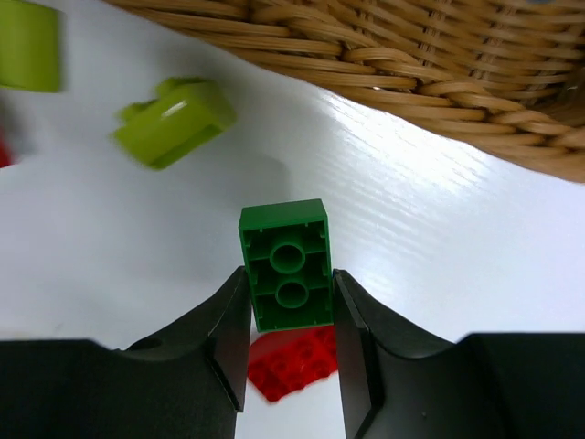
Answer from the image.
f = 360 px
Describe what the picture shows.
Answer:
A black gripper holds a dark green toy brick above a white surface, with red and lime green bricks and part of a wicker basket nearby.
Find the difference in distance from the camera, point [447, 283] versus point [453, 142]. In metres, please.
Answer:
0.029
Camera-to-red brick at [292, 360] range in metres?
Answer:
0.193
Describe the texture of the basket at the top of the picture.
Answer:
The basket has a woven wicker texture.
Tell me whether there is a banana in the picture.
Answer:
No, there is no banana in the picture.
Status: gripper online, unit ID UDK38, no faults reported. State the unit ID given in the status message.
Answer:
The unit ID is UDK38.
